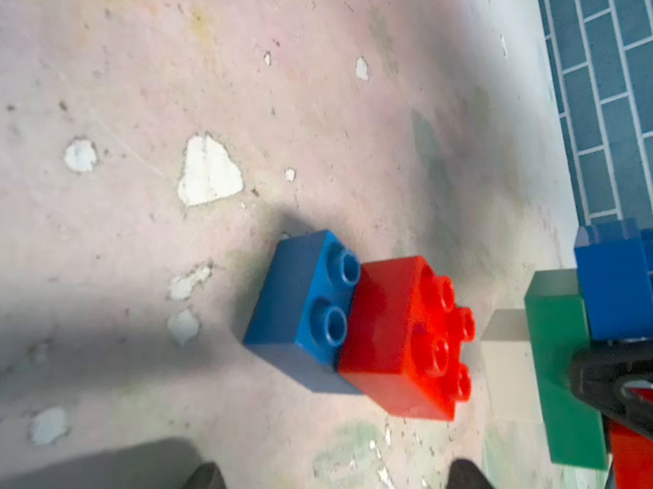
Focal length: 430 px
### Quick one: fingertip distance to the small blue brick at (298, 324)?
1.2 in

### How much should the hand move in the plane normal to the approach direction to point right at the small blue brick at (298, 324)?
left 0.3 in, up 0.9 in

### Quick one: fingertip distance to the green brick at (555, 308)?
4.0 in

